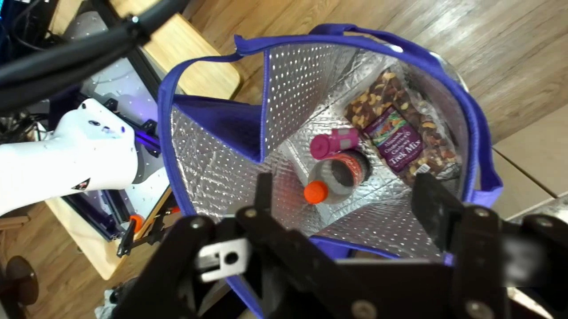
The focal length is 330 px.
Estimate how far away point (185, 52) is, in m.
0.653
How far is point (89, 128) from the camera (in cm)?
67.2
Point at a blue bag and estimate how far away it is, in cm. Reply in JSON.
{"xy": [476, 133], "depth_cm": 22.2}
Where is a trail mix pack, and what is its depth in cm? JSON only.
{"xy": [394, 137], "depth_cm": 54.7}
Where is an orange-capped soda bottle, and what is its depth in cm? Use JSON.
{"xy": [342, 175], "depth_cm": 47.2}
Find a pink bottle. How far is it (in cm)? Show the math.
Pixel: (333, 142)
Edge pixels: (309, 150), (358, 133)
Span in the image = sqrt((358 - 309)**2 + (150 - 133)**2) = 52 px
Actual span ~ 9.5 cm
Depth = focal length * actual span / span in the image = 330 * 9.5 / 52 = 60.3 cm
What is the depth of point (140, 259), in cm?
190.4
